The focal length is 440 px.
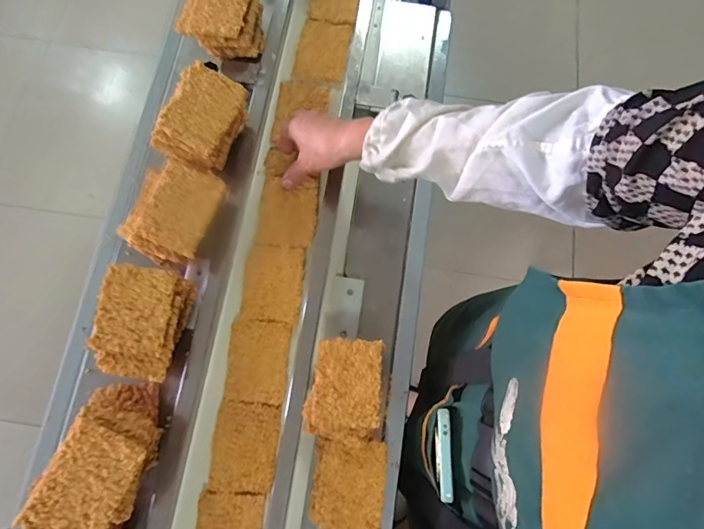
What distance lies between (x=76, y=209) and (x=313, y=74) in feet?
3.620

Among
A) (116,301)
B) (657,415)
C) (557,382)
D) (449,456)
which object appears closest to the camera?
(657,415)

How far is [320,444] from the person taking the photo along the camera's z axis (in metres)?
0.479

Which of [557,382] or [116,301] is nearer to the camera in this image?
[557,382]

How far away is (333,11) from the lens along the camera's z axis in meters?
0.618

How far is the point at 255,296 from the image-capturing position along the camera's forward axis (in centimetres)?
51.8

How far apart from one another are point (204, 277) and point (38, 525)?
0.913 feet

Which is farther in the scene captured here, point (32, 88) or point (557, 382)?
point (32, 88)

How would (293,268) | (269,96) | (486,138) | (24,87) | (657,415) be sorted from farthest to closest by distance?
(24,87), (269,96), (293,268), (486,138), (657,415)

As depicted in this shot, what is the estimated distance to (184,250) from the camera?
1.528 feet

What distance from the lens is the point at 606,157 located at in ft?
0.947

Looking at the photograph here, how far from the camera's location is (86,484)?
381 millimetres

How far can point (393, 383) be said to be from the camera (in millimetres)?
515

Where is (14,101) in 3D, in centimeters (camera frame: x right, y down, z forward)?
(-108.6, -52.2, 142.4)

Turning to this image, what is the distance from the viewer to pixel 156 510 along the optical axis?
18.61 inches

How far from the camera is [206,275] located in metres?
0.546

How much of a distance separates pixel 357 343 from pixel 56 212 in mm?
1273

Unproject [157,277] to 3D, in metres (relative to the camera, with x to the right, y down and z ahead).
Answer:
(-0.202, 0.014, 0.462)

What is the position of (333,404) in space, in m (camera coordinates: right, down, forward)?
(-0.019, 0.143, 0.455)

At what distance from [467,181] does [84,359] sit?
464 mm

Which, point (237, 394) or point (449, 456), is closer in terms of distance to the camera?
point (449, 456)

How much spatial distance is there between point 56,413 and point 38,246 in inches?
40.88

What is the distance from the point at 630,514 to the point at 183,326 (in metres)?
0.448
